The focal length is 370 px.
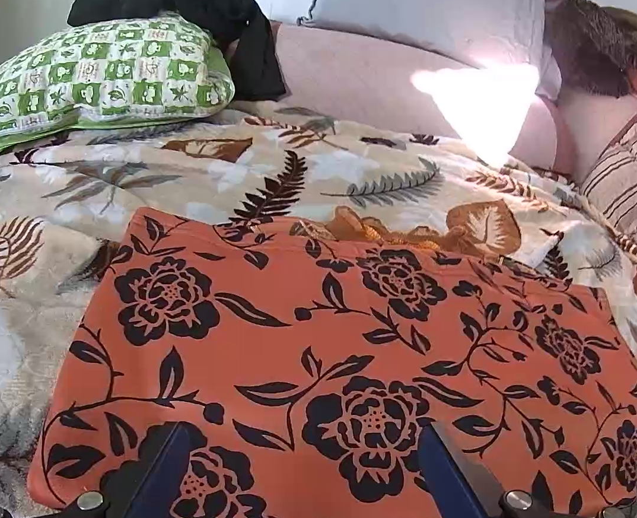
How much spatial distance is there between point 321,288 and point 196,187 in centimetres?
23.5

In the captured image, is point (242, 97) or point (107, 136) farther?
point (242, 97)

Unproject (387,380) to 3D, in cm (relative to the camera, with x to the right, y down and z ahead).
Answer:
(4.1, 6.9, 20.1)

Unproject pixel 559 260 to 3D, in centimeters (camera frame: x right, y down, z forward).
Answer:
(34.1, -1.5, 44.0)

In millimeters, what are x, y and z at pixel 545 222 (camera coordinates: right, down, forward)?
(375, -79, 522)

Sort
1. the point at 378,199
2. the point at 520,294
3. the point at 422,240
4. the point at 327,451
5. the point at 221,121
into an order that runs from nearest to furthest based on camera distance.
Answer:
the point at 327,451 < the point at 520,294 < the point at 422,240 < the point at 378,199 < the point at 221,121

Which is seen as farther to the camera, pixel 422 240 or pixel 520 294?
pixel 422 240

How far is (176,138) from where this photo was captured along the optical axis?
1.661 feet

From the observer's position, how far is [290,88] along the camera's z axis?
0.62 m

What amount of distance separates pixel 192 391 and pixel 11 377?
0.451ft

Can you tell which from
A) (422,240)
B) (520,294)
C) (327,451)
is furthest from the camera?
(422,240)

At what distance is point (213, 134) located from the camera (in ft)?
1.78

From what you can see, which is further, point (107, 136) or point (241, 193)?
point (107, 136)

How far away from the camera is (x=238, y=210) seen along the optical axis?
0.38m

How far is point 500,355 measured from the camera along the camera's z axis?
0.23m

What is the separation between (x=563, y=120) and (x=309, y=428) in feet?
3.14

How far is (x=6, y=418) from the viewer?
0.15 m

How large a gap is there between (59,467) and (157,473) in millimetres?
98

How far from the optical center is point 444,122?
65.9 cm

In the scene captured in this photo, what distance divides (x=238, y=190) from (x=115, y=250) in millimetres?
170

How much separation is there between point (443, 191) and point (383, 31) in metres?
0.43

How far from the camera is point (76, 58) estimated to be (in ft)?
1.32

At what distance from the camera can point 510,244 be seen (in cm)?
44.5
